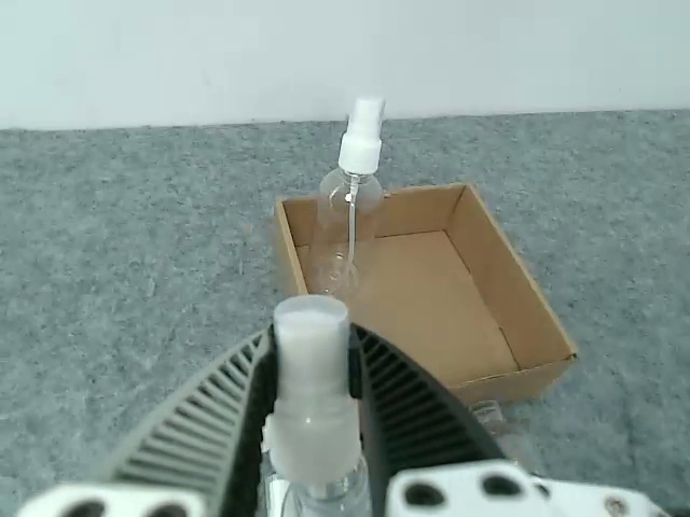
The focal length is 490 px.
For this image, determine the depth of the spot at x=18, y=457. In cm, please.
About 24.0 cm from the camera.
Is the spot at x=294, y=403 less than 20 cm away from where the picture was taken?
Yes
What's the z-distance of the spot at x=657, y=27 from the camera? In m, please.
Somewhere near 0.460 m.
